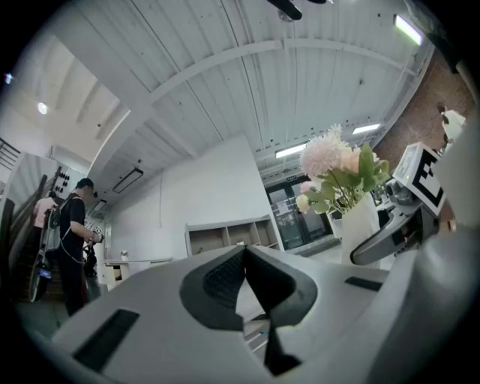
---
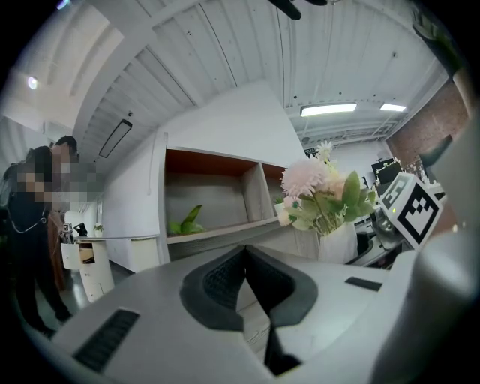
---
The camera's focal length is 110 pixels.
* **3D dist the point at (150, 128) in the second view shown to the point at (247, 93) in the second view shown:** 1.89 metres.
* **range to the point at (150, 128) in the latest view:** 1.66 metres.
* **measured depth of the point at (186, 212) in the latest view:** 0.34 metres.
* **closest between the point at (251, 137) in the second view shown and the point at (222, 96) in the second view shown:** The point at (251, 137) in the second view shown.
